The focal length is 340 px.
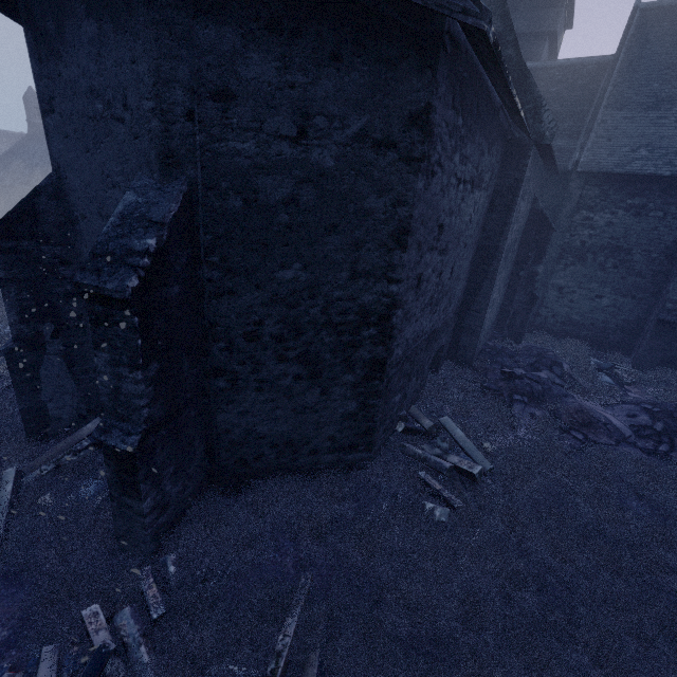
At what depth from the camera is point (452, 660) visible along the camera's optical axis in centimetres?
408

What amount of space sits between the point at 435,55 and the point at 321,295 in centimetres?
333

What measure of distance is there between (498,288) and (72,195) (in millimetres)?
11297

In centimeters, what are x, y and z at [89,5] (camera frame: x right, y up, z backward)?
(-278, 372, -378)

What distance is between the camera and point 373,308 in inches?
211

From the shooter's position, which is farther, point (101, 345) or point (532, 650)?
point (532, 650)

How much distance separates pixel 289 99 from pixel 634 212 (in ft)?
48.0

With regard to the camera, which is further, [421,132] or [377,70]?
[421,132]

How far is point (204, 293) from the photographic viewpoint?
4559mm

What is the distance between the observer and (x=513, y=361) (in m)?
11.8

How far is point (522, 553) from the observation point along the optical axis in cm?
564

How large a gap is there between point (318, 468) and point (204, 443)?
216cm

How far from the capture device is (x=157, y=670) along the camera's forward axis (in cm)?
362

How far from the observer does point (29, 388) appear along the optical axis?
6047mm

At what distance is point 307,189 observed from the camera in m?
4.40

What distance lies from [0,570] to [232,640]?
3156mm

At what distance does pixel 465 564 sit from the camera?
504 cm

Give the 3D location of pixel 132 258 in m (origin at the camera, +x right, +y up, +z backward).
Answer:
(-2.16, 0.84, -3.56)

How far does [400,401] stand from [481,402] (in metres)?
3.08

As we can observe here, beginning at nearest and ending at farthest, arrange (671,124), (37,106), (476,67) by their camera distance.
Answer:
(476,67) < (671,124) < (37,106)

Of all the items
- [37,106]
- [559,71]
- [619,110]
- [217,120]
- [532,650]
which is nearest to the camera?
[217,120]

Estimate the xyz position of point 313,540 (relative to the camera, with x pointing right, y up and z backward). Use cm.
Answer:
(-40, -323, -543)

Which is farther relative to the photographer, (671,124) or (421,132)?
(671,124)
